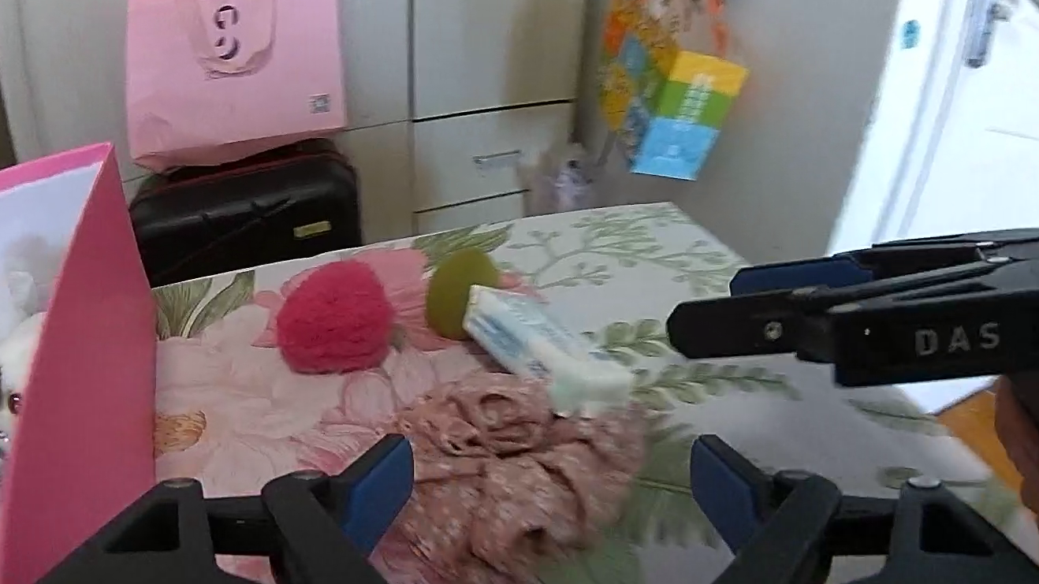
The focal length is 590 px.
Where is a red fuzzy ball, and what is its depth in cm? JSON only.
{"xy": [335, 324], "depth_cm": 26.7}
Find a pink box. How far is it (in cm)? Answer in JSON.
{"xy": [81, 459], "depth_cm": 13.2}
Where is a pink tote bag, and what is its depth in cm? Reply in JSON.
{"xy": [234, 61], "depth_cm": 66.8}
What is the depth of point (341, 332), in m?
0.268
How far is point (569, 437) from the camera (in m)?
0.236
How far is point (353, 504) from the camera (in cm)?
10.3
